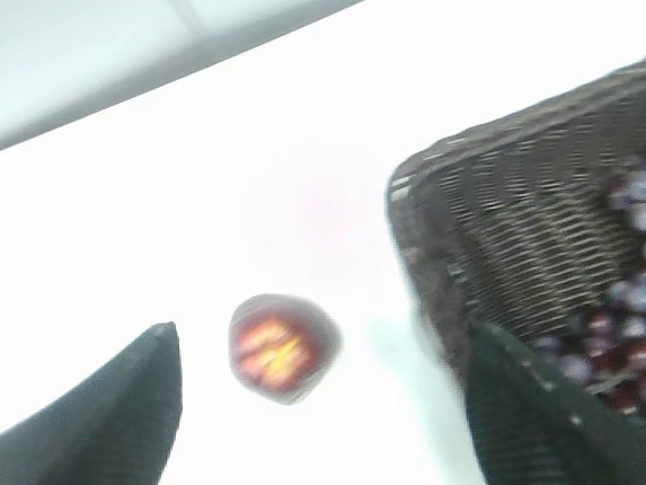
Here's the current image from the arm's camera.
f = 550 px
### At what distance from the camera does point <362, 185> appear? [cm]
39 cm from the camera.

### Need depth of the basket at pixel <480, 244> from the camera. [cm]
Roughly 36 cm from the viewpoint.

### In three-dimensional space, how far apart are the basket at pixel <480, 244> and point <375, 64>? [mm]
They're about 145 mm apart.

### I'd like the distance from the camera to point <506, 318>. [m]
I'd say 0.35 m.

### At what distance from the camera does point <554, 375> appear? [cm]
Around 10 cm.

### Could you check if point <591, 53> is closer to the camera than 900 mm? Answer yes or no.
yes

